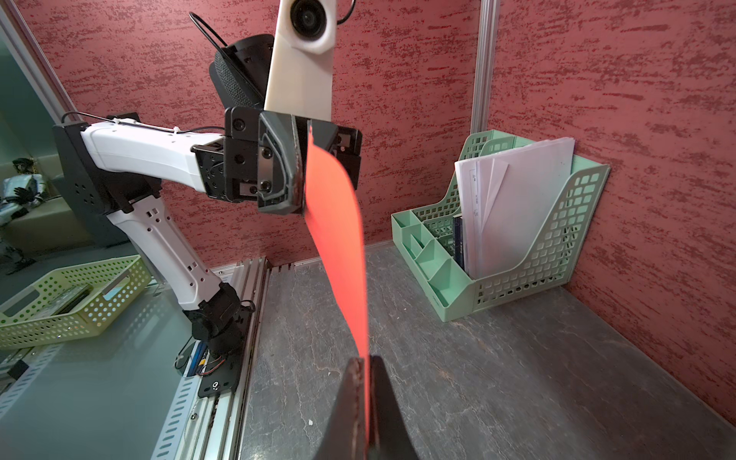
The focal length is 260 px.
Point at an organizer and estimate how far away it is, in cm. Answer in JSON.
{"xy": [461, 296], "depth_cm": 53.2}
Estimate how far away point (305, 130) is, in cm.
17.9
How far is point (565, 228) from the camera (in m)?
0.524
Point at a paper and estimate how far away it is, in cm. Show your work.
Position in the image: (510, 184)
Endpoints: (514, 148), (524, 256)
Span in the image = √((524 - 514)² + (256 - 148)²) = 108 px
Actual span ≈ 21.9 cm
Distance from the camera = focal length · actual span / span in the image = 260 · 21.9 / 108 = 52.7 cm
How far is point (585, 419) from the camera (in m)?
0.391
